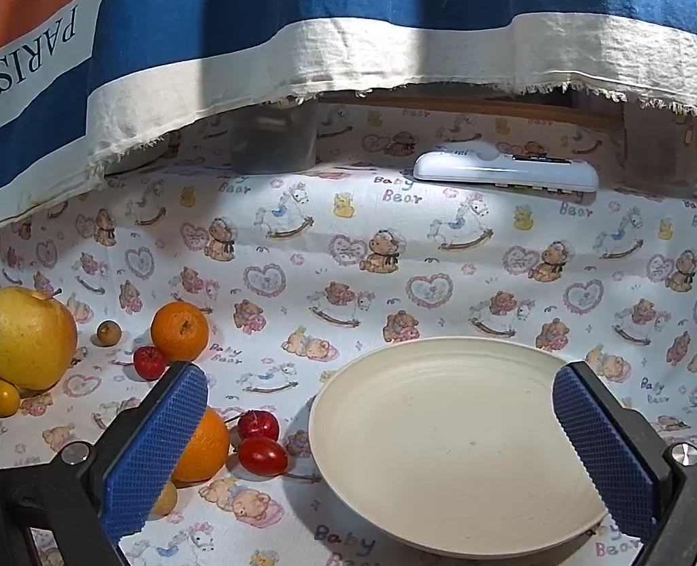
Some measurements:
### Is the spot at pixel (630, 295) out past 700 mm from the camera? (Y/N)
N

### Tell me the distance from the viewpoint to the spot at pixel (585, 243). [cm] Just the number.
28.3

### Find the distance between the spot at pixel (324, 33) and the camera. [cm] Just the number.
21.4

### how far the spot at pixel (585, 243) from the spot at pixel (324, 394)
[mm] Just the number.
221

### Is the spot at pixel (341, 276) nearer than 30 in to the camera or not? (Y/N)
Y

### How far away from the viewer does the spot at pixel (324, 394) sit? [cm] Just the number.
25.4

